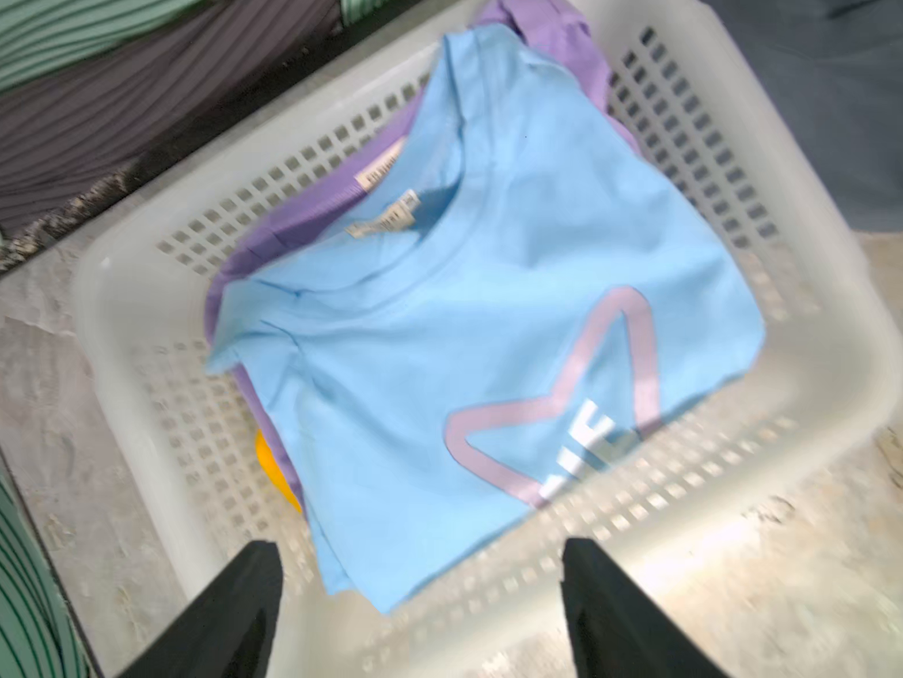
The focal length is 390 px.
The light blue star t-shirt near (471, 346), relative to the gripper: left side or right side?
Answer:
Right.
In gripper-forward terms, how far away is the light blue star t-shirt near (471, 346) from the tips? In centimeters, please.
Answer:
13 cm.
